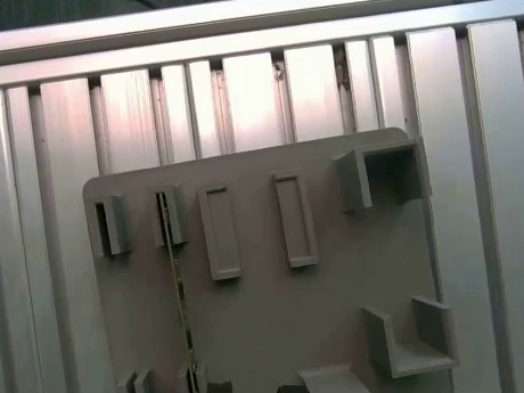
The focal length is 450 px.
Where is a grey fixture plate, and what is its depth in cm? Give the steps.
Pixel: (283, 314)
Edge pixels: (110, 349), (433, 294)
Size in the image = sqrt((433 - 110)^2 + (349 - 294)^2) = 328 px
True size: about 20.5 cm
Distance = focal length * true size / size in the image = 450 * 20.5 / 328 = 28.1 cm
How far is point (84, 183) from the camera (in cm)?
28.5
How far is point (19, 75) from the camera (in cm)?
29.1
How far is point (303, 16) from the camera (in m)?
0.290
